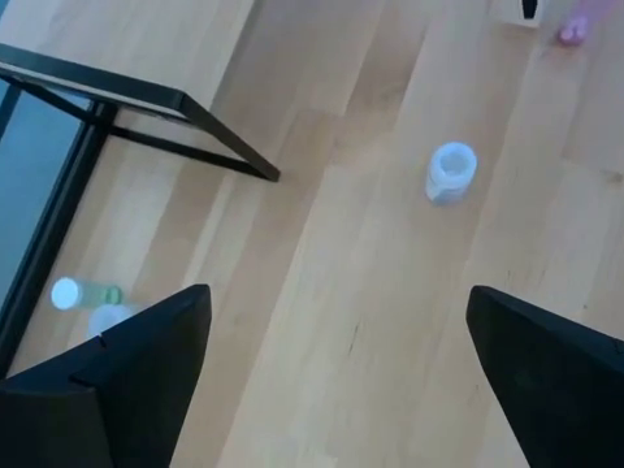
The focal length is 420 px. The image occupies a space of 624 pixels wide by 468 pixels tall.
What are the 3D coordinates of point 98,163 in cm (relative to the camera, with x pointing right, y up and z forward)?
(-22.9, 7.6, 44.3)

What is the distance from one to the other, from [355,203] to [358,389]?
15.9 cm

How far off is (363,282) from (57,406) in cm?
32.1

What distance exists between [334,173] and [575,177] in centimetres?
19.9

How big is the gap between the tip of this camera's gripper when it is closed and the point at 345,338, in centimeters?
25.8

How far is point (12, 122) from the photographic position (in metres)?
1.59

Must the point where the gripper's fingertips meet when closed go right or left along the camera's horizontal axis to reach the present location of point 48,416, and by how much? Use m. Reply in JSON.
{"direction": "left", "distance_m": 0.040}

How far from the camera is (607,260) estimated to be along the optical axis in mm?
330

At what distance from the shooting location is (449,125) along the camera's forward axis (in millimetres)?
377

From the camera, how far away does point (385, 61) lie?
0.40 metres

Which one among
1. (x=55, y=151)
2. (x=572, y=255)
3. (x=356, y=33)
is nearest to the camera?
(x=572, y=255)

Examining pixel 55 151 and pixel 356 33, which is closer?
pixel 356 33

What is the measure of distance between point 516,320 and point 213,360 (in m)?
0.33

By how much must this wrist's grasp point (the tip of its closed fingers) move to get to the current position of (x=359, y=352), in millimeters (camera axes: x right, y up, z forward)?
(33, -80, 243)

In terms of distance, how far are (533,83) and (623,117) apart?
75 mm

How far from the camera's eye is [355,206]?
379mm

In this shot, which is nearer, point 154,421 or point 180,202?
point 154,421

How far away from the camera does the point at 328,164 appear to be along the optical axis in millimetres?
392

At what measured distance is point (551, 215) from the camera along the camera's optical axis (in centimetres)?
34.5

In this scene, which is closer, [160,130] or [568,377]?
[568,377]

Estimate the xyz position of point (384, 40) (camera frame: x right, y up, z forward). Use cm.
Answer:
(6.9, 18.6, 40.6)

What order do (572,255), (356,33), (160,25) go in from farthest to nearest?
(356,33)
(572,255)
(160,25)

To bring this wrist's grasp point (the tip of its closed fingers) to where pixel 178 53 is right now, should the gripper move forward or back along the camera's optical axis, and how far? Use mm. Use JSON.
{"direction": "forward", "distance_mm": 161}

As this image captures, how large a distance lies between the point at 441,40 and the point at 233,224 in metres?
0.26

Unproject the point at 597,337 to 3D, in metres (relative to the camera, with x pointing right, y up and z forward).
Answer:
(0.051, -0.019, 0.076)

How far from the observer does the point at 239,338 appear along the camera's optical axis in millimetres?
375

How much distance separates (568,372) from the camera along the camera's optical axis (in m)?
0.07
